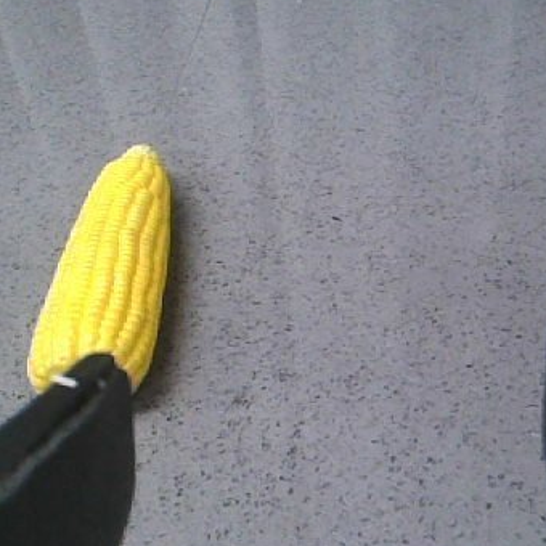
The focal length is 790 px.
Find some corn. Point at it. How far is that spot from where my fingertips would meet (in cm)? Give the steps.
Where the fingertips would meet: at (347, 403), depth ~ 11.7 cm
Corn: at (101, 309), depth ~ 33.8 cm
Ahead = object depth - fingertip depth = 33.8 - 11.7 = 22.1 cm
Right of the fingertips ~ -9.9 cm
Down from the fingertips ~ 2.0 cm
Straight-line distance = sqrt(ahead**2 + right**2 + down**2) = sqrt(22.1**2 + (-9.9)**2 + 2.0**2) = 24.3 cm
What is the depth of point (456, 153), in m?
0.500
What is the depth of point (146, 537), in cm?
30.0
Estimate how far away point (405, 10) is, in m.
0.681
